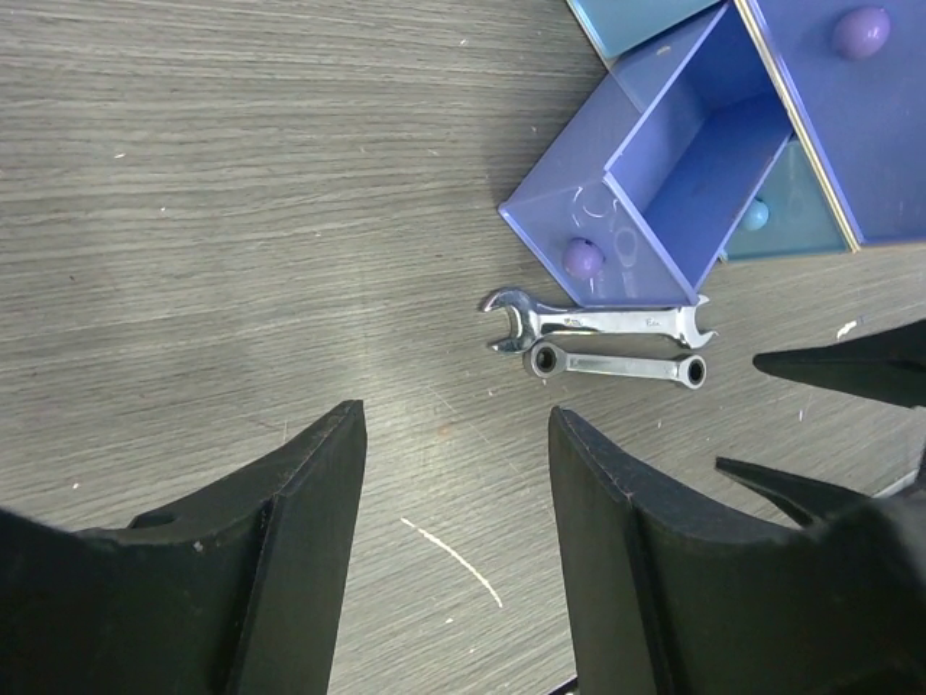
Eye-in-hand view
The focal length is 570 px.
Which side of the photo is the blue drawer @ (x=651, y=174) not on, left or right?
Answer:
left
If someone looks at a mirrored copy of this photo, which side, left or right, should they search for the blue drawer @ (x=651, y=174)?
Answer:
left
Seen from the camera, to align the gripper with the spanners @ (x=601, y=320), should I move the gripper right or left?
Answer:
right
